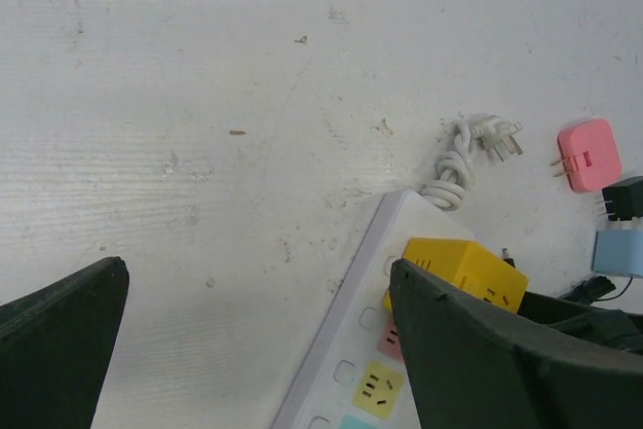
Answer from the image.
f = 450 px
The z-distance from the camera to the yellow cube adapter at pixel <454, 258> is 28 cm.
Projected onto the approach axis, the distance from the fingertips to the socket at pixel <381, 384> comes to 3 cm.
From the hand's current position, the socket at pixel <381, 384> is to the right.
